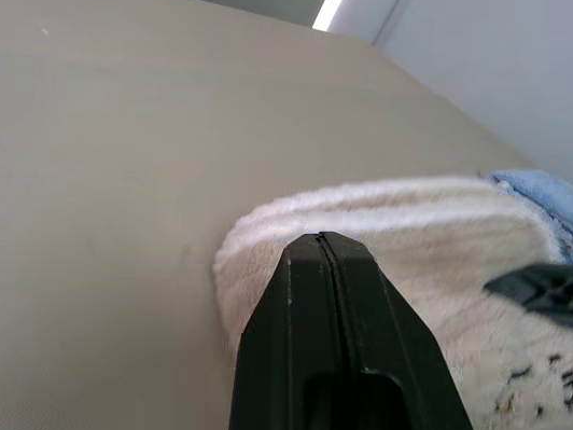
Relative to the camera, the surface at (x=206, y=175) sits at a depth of 244 millimetres.
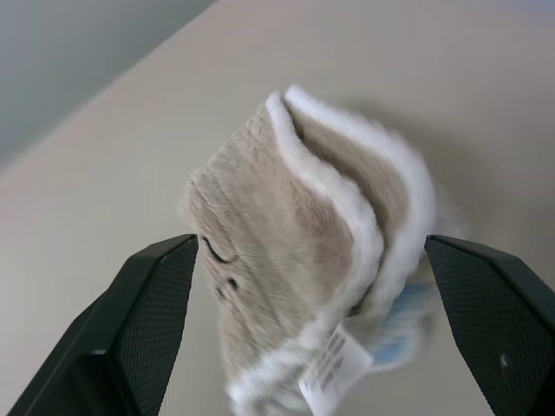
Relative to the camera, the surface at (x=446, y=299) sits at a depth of 94 millimetres.
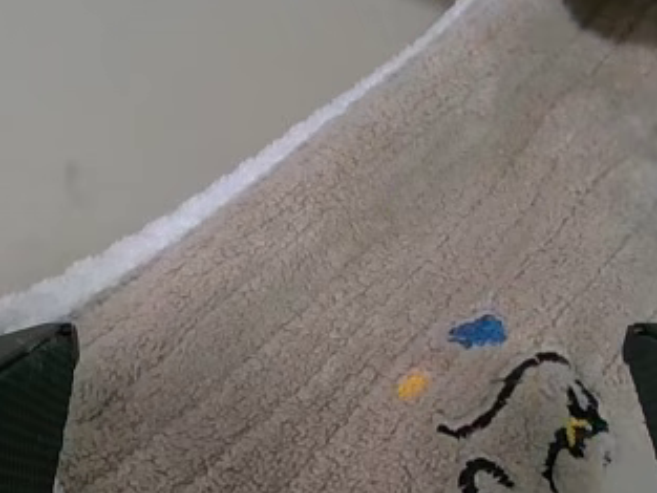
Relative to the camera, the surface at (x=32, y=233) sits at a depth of 175 millimetres.
